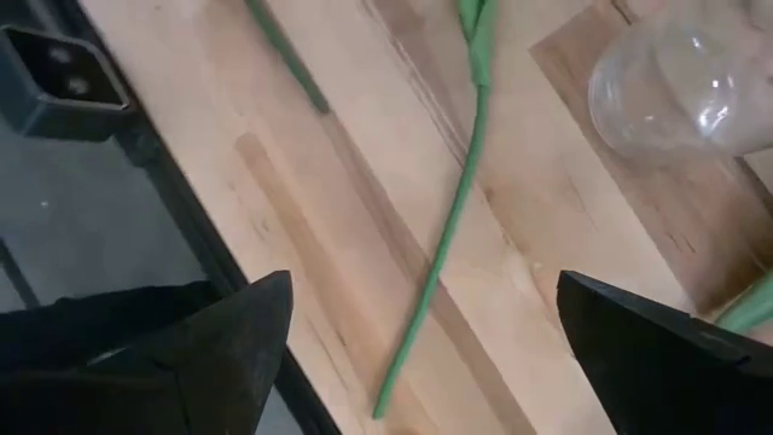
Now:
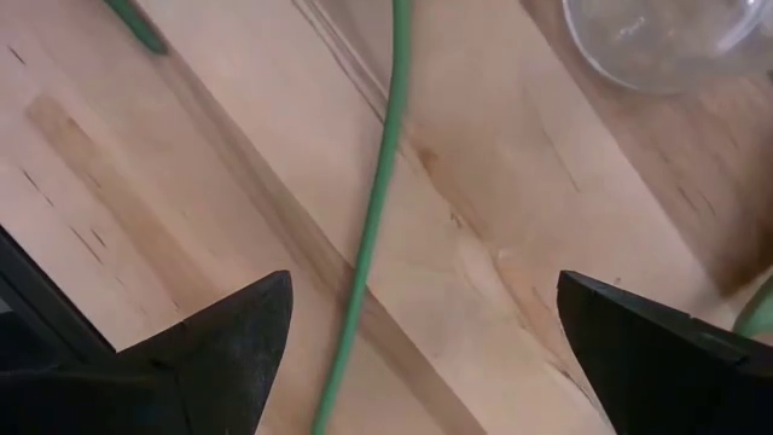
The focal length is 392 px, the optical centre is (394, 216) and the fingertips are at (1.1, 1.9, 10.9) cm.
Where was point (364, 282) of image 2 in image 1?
[437, 274]
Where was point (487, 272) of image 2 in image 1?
[525, 278]
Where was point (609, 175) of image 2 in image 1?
[617, 219]
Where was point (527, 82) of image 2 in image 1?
[562, 151]
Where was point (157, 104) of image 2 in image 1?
[319, 146]
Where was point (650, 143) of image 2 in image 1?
[648, 198]
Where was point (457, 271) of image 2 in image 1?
[504, 274]
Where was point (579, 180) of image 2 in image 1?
[596, 220]
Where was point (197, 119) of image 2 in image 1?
[342, 156]
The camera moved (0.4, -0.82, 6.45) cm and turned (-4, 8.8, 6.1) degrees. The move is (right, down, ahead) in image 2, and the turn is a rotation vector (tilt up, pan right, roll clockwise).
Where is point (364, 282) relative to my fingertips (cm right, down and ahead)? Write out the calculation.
In image 1: (437, 274)
Lens distortion: small
Corrected for the turn = (437, 274) rotated by (4, -8.8, -6.1) degrees = (381, 244)
Disparity in y = 244 - 282 = -38 px
Pixels from centre = 244 - 216 = 28 px
Depth = (focal length * move down - pixels from centre * move ahead) / disparity = (392 * (-0.82) - 28 * 6.45) / (-38) = (-321.44 - 180.6) / (-38) = -502.04 / (-38) = 13.2 cm
Right of the camera = (x - centre x) * depth / focal length = (364 - 394) * 13.2 / 392 = -1.0 cm
Down from the camera = (y - centre y) * depth / focal length = (282 - 216) * 13.2 / 392 = 2.2 cm
From the fingertips = (right, down, depth) - fingertips = (-1.0, 2.2, 13.2) - (1.1, 1.9, 10.9) = (-2.1, 0.3, 2.3) cm
Between the fingers? no
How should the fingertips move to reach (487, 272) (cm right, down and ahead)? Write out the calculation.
In image 1: (525, 278)
Lens distortion: small
Corrected for the turn = (525, 278) rotated by (4, -8.8, -6.1) degrees = (464, 238)
Disparity in y = 238 - 272 = -34 px
Pixels from centre = 238 - 216 = 22 px
Depth = (focal length * move down - pixels from centre * move ahead) / disparity = (392 * (-0.82) - 22 * 6.45) / (-34) = (-321.44 - 141.9) / (-34) = -463.34 / (-34) = 13.6 cm
Right of the camera = (x - centre x) * depth / focal length = (487 - 394) * 13.6 / 392 = 3.2 cm
Down from the camera = (y - centre y) * depth / focal length = (272 - 216) * 13.6 / 392 = 1.9 cm
From the fingertips = (right, down, depth) - fingertips = (3.2, 1.9, 13.6) - (1.1, 1.9, 10.9) = (2.1, 0.0, 2.7) cm
Between the fingers? no
